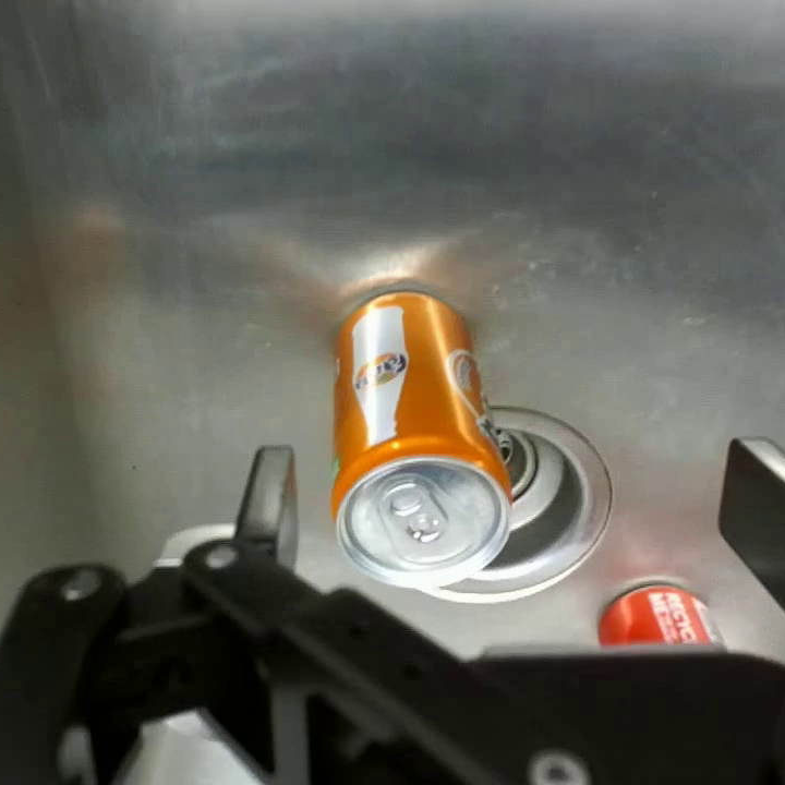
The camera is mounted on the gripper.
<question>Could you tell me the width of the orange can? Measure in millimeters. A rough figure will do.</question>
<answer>About 54 mm</answer>
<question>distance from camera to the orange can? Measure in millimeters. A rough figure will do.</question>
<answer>About 244 mm</answer>
